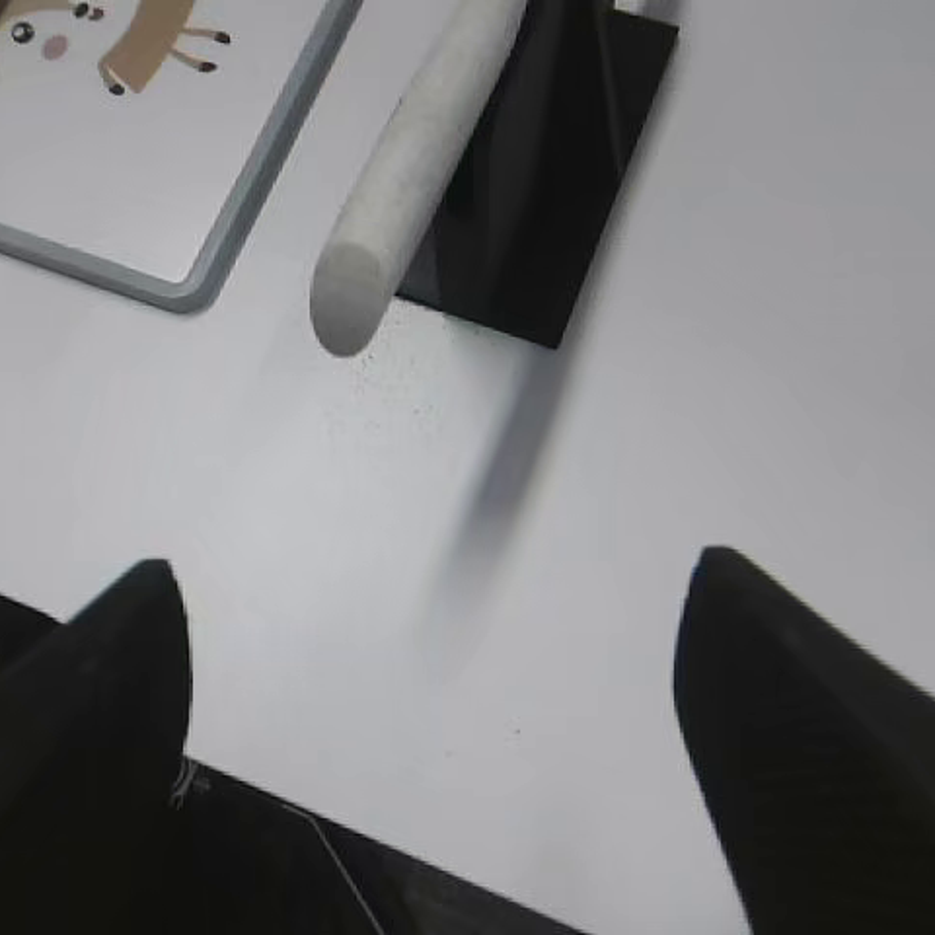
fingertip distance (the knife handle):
5 inches
